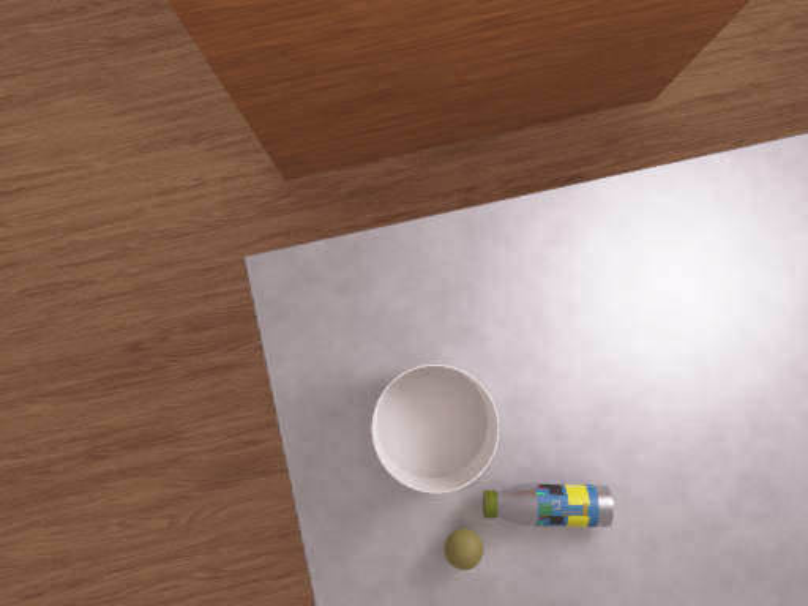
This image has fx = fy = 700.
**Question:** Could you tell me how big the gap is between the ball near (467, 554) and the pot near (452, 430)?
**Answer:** 54 millimeters

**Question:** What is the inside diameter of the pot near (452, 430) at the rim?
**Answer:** 128 millimeters

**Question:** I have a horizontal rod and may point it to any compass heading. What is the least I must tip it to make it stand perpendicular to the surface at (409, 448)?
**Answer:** 90 deg

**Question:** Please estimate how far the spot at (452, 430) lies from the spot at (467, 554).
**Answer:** 134 millimeters

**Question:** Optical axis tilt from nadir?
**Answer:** 5 deg

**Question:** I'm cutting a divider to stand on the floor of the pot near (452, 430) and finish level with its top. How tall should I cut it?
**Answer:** 77 millimeters

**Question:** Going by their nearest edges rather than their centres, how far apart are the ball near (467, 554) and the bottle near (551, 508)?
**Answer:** 19 millimeters

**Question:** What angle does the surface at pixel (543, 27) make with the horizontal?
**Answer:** 90 deg

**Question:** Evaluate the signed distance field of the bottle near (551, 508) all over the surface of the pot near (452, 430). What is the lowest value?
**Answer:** 27 millimeters

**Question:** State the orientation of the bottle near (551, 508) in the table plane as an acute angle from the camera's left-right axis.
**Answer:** 1 deg

